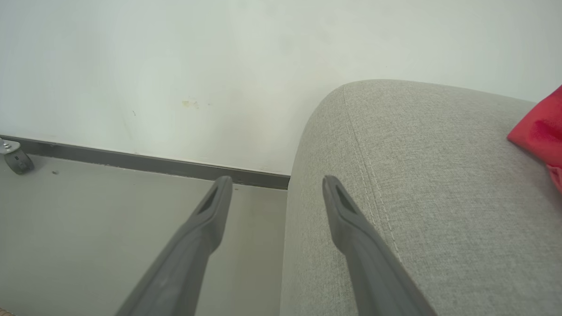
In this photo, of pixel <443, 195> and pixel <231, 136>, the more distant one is pixel <231, 136>.
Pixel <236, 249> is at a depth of 18.9 inches.
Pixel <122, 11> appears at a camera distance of 15.7 inches.
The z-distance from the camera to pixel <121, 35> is 16.7 inches.
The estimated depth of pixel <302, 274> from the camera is 7.4 inches.
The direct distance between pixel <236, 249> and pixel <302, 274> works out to 13.0 inches.
